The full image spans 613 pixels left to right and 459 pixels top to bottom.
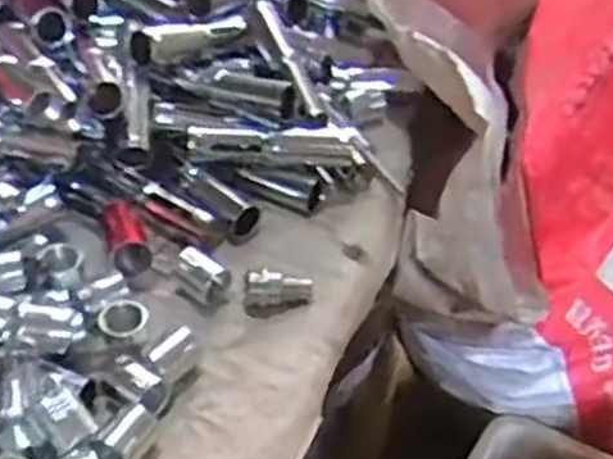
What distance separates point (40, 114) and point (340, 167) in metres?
0.229

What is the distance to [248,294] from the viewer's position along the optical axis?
592mm

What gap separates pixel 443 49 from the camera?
686mm

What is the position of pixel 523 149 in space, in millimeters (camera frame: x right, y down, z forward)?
(165, -61, 669)

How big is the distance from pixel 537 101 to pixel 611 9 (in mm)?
83

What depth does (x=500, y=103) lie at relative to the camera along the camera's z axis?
62.9cm

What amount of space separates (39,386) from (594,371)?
58.4 cm

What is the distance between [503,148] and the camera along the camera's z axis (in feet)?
2.040

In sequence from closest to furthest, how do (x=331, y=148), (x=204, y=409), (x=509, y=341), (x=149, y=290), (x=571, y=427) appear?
(x=204, y=409) < (x=149, y=290) < (x=331, y=148) < (x=509, y=341) < (x=571, y=427)

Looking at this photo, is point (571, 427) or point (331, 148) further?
point (571, 427)

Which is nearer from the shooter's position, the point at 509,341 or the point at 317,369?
the point at 317,369

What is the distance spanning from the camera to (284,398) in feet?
1.783

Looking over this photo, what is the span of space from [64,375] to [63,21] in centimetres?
33.1

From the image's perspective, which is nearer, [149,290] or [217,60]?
[149,290]

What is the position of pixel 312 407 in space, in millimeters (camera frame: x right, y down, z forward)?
(4, 114, 545)

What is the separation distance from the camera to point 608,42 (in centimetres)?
68.1

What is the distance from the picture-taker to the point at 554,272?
0.696m

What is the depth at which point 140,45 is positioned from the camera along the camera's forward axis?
25.97 inches

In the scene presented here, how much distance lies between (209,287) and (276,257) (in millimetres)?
74

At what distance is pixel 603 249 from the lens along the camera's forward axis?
695mm

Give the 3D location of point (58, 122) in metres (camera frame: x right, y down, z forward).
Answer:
(-0.178, -0.076, 0.617)

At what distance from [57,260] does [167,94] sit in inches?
6.96

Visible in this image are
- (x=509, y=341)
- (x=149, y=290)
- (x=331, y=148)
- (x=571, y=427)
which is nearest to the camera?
(x=149, y=290)
